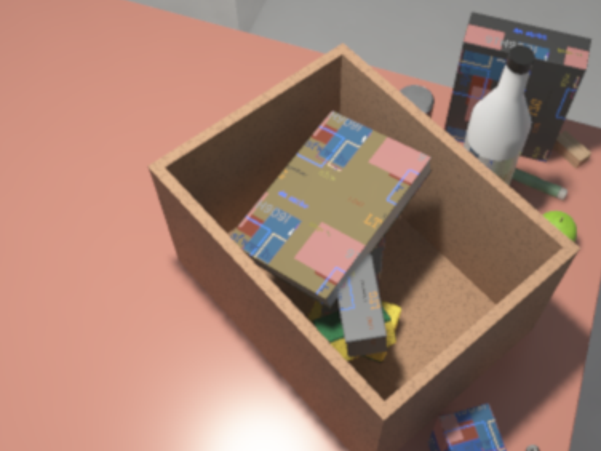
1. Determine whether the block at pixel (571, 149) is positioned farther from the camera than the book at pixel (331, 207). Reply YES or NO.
YES
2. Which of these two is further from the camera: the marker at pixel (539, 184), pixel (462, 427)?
the marker at pixel (539, 184)
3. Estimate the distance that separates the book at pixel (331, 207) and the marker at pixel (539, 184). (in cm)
38.6 cm
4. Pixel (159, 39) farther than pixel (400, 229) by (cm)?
20.4 cm
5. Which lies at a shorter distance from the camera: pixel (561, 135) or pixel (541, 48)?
pixel (541, 48)
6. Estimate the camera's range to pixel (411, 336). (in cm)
103.3 cm
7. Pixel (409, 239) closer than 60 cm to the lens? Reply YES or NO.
NO
